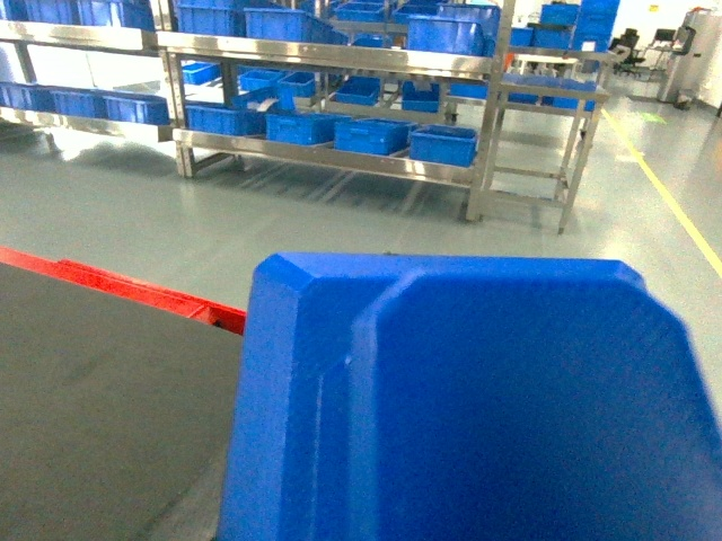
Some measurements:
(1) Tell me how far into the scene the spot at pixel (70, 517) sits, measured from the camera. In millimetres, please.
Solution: The camera is 282 millimetres from the spot at pixel (70, 517).
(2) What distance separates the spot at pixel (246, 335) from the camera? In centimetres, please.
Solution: Its depth is about 8.8 centimetres.
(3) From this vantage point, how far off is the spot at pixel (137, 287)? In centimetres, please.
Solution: Close to 52.2 centimetres.
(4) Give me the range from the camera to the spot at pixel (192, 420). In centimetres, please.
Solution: 35.5 centimetres, roughly.
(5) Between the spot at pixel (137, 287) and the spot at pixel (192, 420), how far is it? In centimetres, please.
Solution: approx 23.5 centimetres
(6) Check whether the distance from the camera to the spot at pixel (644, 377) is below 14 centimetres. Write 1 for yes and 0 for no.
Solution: 1
